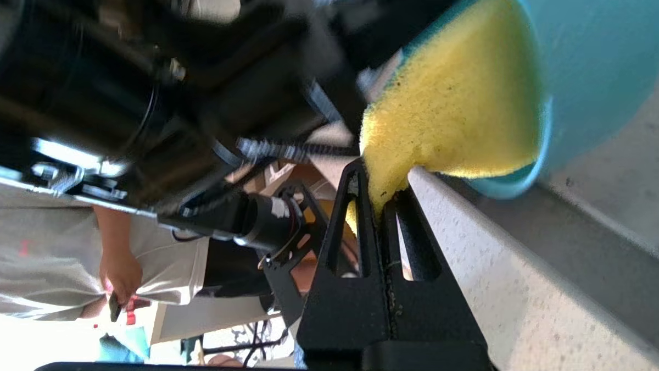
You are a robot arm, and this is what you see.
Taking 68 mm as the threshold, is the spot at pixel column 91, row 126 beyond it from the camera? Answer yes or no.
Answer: Yes.
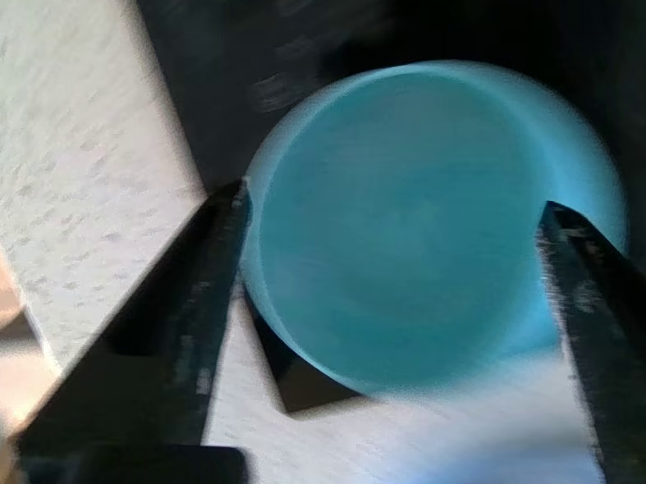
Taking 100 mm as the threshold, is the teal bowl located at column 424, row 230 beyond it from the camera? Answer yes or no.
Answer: Yes.
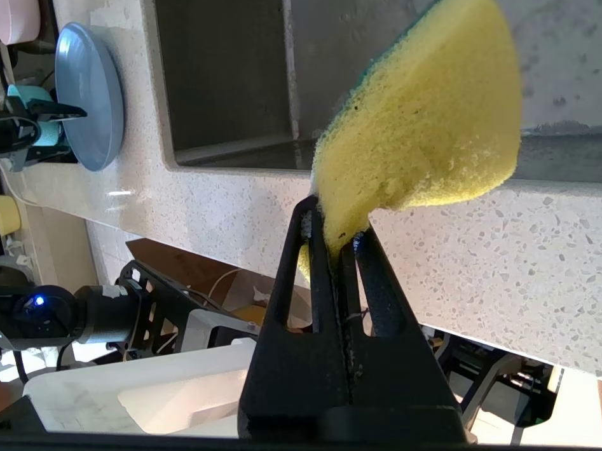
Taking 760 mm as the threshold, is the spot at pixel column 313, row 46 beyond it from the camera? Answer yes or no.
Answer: No.
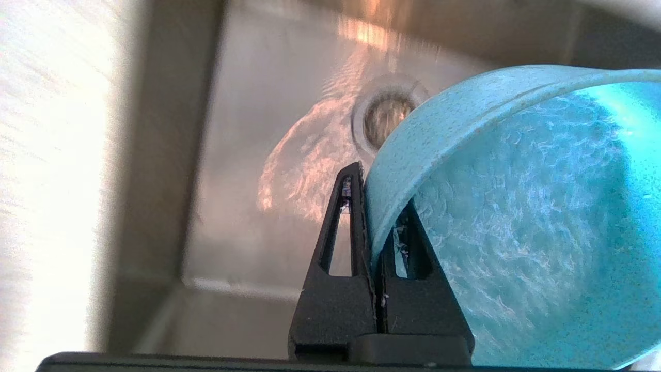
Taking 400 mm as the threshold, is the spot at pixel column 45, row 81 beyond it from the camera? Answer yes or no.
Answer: No.
